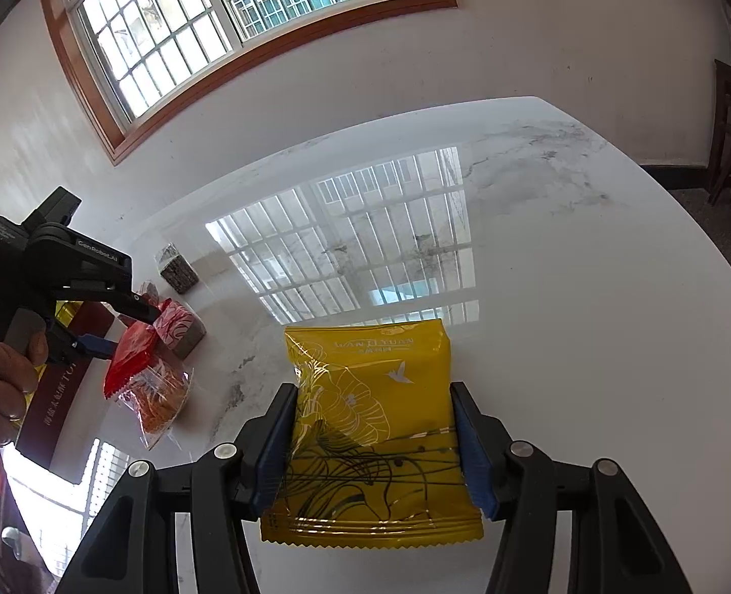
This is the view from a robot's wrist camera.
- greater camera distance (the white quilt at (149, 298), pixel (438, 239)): no white quilt visible
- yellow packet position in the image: (373, 431)
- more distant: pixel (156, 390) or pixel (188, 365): pixel (188, 365)
